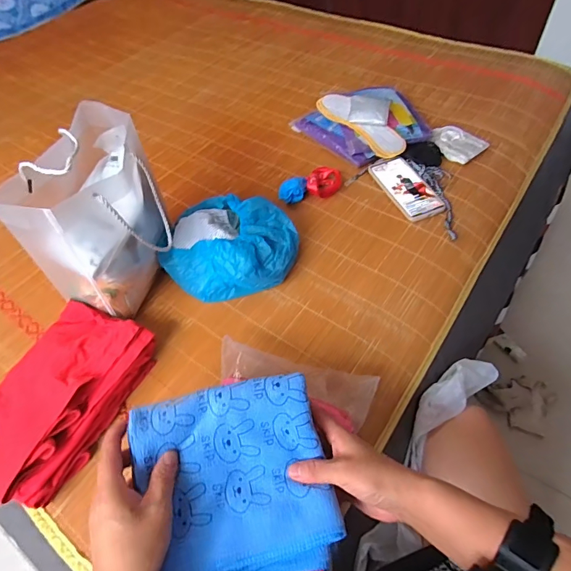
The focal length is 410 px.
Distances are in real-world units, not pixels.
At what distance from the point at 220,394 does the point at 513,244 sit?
29.03 inches

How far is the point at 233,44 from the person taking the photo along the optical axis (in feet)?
4.299

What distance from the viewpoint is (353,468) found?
378 mm

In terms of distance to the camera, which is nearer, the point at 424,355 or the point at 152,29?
the point at 424,355

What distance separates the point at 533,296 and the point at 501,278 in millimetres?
759

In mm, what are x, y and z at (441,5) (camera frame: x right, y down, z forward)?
(700, -1258, 1862)

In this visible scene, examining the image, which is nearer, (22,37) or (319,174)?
(319,174)

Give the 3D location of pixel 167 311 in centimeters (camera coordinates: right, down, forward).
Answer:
(-18.9, 4.2, 66.8)

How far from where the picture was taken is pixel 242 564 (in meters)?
0.375

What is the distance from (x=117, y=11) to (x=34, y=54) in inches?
14.23

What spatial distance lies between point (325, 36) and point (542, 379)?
47.91 inches

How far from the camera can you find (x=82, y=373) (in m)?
0.548

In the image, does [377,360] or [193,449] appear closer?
[193,449]

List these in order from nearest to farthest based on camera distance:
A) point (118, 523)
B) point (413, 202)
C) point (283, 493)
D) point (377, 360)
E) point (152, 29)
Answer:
point (118, 523) < point (283, 493) < point (377, 360) < point (413, 202) < point (152, 29)

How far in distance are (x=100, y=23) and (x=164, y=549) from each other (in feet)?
5.696

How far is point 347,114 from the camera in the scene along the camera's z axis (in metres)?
0.881

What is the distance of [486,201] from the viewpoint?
79.5cm

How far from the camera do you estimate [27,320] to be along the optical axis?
0.684 m

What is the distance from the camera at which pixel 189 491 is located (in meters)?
0.388

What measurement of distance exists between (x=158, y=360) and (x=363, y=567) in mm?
396

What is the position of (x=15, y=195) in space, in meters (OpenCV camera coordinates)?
(-0.319, -0.106, 0.499)

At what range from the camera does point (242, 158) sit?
908 mm

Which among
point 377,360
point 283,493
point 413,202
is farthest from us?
point 413,202
